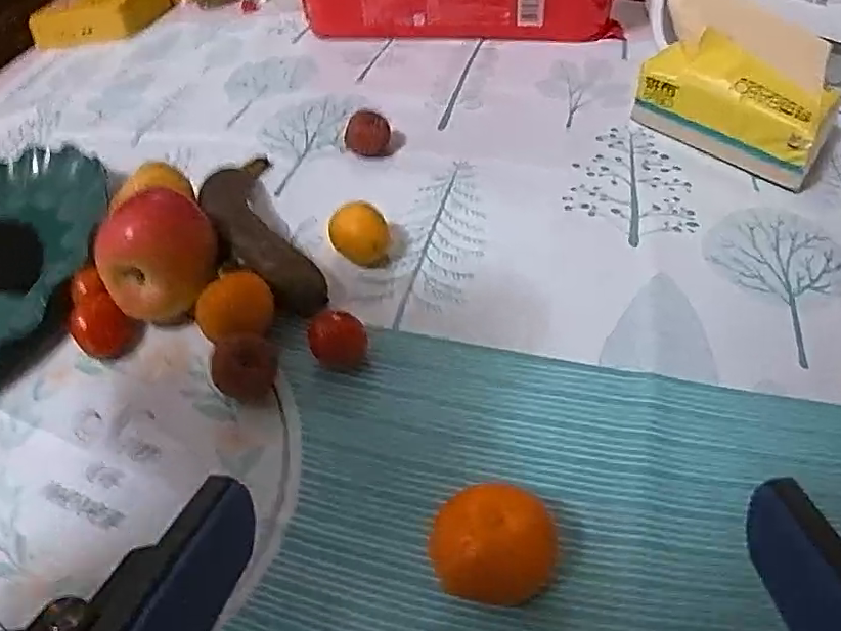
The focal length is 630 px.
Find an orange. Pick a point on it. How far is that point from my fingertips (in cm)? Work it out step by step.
Where the fingertips would meet: at (506, 476), depth ≈ 12.9 cm
Orange: at (495, 548), depth ≈ 20.2 cm
Ahead = object depth - fingertip depth = 20.2 - 12.9 = 7.3 cm
Right of the fingertips ≈ -0.3 cm
Down from the fingertips ≈ 4.7 cm
Straight-line distance = √(ahead² + right² + down²) = √(7.3² + (-0.3)² + 4.7²) = 8.7 cm
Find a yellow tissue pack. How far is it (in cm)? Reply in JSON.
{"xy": [740, 91], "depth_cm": 38.0}
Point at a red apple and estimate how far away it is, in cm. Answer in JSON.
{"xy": [153, 243], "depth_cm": 27.1}
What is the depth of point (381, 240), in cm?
32.6
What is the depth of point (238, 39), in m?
0.558
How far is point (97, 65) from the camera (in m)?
0.546
